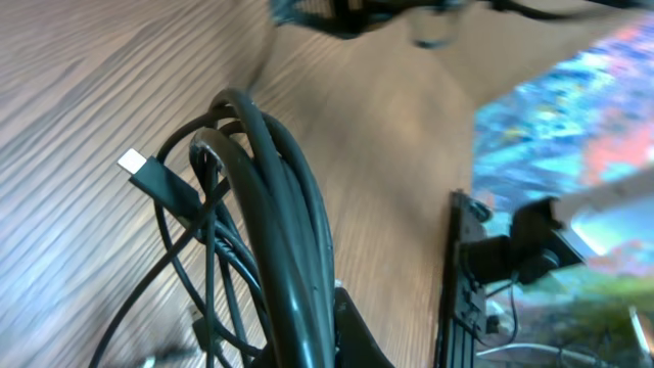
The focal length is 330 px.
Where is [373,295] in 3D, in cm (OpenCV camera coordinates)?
(5.3, 12.9, 38.5)

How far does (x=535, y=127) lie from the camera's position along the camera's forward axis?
2.958 feet

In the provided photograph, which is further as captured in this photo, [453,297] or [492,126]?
[492,126]

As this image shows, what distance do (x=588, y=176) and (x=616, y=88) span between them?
0.799 feet

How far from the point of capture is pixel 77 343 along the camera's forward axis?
20.6 centimetres

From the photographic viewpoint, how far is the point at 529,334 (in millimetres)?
1423

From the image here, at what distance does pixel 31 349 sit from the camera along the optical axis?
19.4 cm

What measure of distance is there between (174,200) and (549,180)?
3.549 feet

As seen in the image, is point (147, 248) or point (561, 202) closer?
point (147, 248)

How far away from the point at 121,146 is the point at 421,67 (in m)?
0.655

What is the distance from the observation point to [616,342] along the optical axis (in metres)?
1.166

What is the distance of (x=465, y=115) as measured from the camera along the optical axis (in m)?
0.814

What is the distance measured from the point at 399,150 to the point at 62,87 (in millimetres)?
434

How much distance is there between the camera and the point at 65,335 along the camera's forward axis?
0.672 ft

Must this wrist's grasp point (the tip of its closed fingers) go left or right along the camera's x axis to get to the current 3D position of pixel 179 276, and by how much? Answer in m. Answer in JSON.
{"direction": "left", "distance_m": 0.109}

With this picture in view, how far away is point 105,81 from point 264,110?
157 mm

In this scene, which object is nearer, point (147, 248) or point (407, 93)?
point (147, 248)

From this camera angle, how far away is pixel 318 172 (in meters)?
0.405

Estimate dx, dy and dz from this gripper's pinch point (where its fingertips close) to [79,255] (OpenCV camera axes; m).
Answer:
(-0.169, 0.014, 0.129)

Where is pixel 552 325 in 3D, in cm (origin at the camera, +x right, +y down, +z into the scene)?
(91.5, 57.5, 134.1)

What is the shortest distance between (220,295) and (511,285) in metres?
0.375

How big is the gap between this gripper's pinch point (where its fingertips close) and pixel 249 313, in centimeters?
21.4

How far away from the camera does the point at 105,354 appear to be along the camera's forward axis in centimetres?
21.3

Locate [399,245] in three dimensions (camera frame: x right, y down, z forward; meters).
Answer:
(0.096, 0.083, 0.450)

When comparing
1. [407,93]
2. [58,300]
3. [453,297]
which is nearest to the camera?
[58,300]

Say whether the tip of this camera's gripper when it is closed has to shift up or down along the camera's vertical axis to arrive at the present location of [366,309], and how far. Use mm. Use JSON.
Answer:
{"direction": "down", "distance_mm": 105}

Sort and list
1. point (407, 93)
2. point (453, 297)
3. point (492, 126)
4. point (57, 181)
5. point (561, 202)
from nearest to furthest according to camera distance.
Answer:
1. point (57, 181)
2. point (561, 202)
3. point (453, 297)
4. point (407, 93)
5. point (492, 126)
